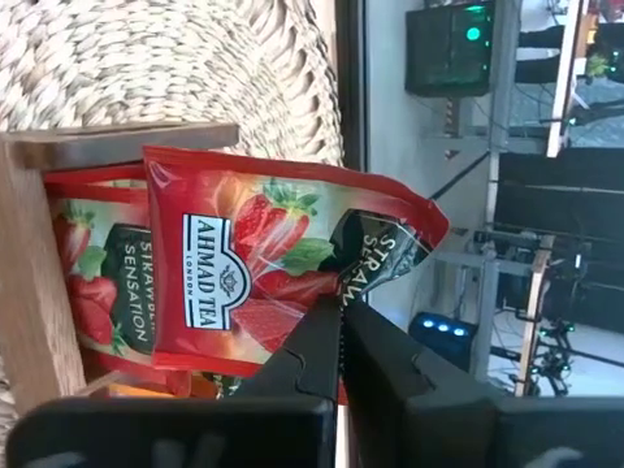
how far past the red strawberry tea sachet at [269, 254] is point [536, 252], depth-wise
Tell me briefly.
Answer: Just about 303 centimetres.
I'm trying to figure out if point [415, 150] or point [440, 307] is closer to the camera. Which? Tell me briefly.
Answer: It looks like point [415, 150] is nearer.
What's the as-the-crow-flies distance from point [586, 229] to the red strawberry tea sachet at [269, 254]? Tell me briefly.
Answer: Somewhere around 377 centimetres.
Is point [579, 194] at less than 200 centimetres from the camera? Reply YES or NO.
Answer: NO
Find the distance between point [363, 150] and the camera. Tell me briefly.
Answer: Looks like 36 centimetres.
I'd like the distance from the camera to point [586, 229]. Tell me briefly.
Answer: The camera is 324 centimetres from point [586, 229].
